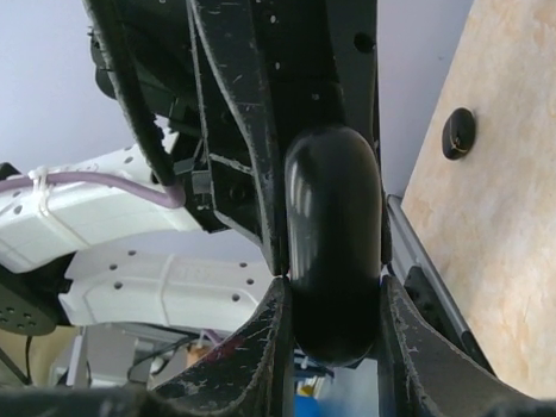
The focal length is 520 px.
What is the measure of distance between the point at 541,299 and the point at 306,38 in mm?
258

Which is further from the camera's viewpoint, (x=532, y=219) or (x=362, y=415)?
(x=362, y=415)

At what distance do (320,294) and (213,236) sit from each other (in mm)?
670

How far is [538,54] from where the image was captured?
1.388 feet

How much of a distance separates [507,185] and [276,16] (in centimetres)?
30.5

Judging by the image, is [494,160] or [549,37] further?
[494,160]

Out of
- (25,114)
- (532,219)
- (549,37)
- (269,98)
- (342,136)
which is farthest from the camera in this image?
(25,114)

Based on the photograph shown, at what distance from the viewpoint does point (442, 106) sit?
639 millimetres

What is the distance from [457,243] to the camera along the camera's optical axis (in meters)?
0.499

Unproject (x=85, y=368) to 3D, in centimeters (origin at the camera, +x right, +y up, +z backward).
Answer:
(-28.8, -24.4, -82.8)

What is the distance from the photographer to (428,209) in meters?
0.604

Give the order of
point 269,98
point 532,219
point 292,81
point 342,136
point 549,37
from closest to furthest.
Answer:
point 342,136 → point 269,98 → point 292,81 → point 532,219 → point 549,37

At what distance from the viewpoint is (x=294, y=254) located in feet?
0.422

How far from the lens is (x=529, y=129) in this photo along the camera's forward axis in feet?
1.341

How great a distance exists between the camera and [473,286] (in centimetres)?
44.3

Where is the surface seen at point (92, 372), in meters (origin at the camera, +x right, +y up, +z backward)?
(-0.296, -0.265, -0.880)

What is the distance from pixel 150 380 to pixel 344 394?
340mm

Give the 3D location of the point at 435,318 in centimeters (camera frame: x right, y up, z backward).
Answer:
(15.0, -10.6, -47.5)

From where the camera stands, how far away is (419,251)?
59.4cm

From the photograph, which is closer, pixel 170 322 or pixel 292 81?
pixel 292 81

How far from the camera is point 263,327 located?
0.103 metres

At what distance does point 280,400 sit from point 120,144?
0.700 metres
